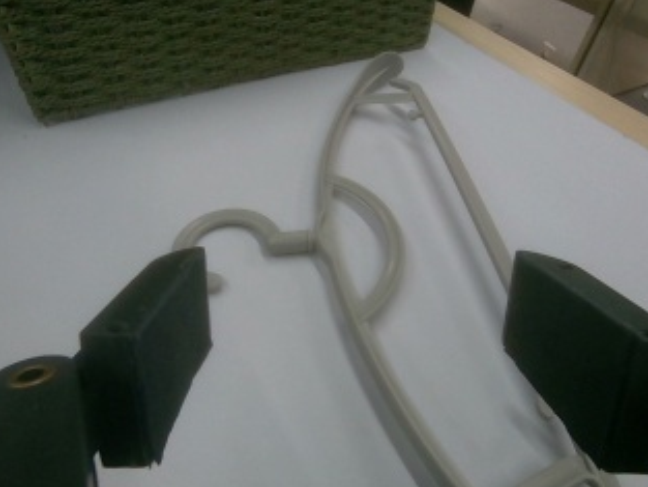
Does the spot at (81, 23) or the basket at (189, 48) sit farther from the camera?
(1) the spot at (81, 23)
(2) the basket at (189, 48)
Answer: 2
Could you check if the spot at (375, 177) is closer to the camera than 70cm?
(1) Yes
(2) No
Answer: 1
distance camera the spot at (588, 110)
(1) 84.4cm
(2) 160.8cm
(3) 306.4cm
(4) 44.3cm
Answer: 4
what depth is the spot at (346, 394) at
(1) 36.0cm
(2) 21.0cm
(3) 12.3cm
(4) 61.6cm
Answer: 2
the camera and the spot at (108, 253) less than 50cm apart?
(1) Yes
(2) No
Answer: 1
